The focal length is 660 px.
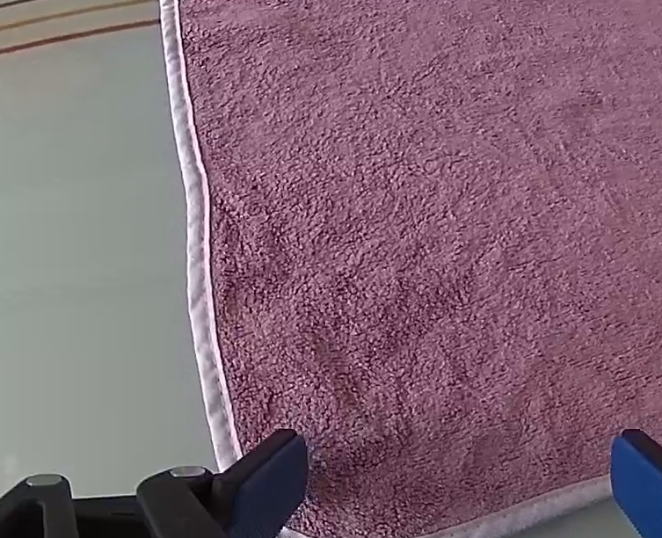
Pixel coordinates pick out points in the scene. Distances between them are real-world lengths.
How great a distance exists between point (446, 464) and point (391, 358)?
3.6cm

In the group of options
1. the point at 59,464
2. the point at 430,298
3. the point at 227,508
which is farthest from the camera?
the point at 430,298

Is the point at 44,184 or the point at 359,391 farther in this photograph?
the point at 44,184

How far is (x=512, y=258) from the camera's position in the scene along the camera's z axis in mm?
217

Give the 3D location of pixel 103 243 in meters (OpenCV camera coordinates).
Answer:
(-0.077, -0.009, 0.215)

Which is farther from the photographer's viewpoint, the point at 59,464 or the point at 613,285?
the point at 613,285

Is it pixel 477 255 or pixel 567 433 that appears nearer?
pixel 567 433

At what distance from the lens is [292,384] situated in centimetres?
19.0

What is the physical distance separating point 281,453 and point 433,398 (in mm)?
75

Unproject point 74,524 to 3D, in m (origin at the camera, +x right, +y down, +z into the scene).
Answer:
(-0.036, 0.034, 0.081)

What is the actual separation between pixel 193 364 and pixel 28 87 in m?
0.150

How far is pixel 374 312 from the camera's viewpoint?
8.05 inches

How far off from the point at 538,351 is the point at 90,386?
138mm

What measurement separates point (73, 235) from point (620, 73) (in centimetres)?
23.9

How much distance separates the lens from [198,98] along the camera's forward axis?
25.1 centimetres

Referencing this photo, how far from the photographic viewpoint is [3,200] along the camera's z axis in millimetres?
223

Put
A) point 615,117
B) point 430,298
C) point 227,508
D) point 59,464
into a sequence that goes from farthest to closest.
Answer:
point 615,117, point 430,298, point 59,464, point 227,508

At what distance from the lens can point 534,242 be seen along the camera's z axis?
0.724 ft

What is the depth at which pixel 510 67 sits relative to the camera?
270 millimetres

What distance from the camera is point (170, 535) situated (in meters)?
0.082

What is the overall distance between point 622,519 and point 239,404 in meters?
0.118

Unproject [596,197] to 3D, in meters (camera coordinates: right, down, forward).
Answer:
(0.098, -0.028, 0.233)

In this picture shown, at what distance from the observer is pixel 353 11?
11.23 inches
